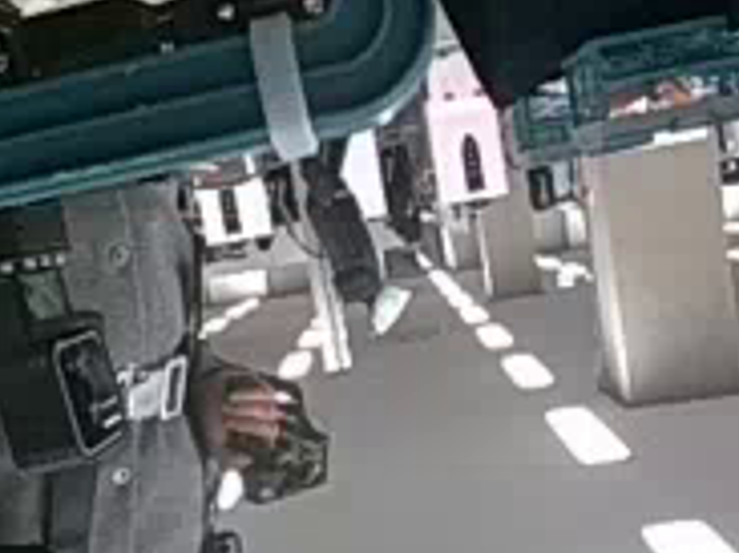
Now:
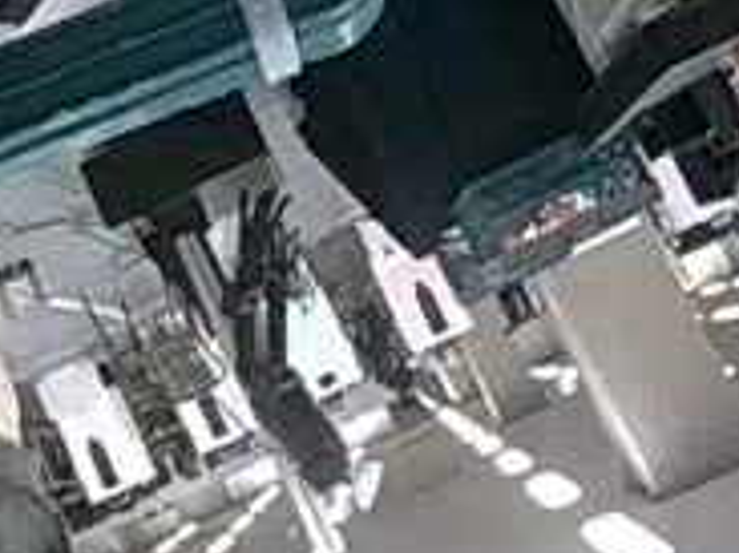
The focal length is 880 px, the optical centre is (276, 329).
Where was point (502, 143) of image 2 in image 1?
[642, 5]
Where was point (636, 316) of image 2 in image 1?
[667, 229]
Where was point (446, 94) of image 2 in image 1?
out of view
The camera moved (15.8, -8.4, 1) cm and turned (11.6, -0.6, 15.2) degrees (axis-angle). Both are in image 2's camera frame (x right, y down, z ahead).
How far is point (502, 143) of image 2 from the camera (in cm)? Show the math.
Match in image 1: (642, 5)
Lens distortion: small
With the camera's turn undone = (642, 5) rotated by (-11.6, 0.6, -15.2) degrees = (561, 114)
Parallax in x = 561 - 502 = 59 px
Pixels from centre = 561 - 276 = 285 px
Depth = (focal length * move right - pixels from centre * move ahead) / parallax = (880 * 15.8 - 285 * 1) / 59 = (13904 - 285) / 59 = 13619 / 59 = 230.8 cm
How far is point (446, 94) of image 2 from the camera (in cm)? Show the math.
Match in image 1: out of view, so can't triangulate
Depth by eye: about 232.5 cm
